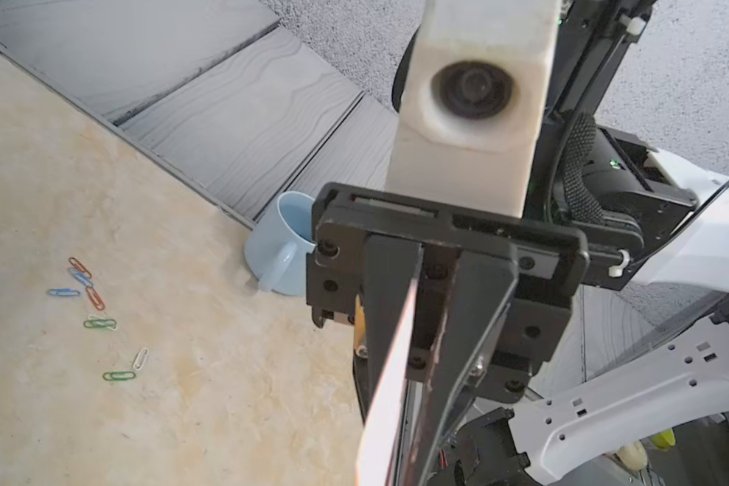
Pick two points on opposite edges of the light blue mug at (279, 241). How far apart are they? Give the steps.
Actual size: about 12.1 cm
Edge pixels: (269, 291), (291, 191)
Size in the image = sqrt((291 - 269)^2 + (291 - 191)^2) = 102 px
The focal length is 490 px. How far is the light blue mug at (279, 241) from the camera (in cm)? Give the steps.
Distance from the camera = focal length * actual size / size in the image = 490 * 12.1 / 102 = 58.1 cm
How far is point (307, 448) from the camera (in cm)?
52.8
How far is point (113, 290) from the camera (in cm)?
50.1
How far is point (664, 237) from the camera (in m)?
0.277
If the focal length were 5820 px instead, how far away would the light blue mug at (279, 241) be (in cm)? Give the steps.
Distance from the camera = focal length * actual size / size in the image = 5820 * 12.1 / 102 = 690.4 cm
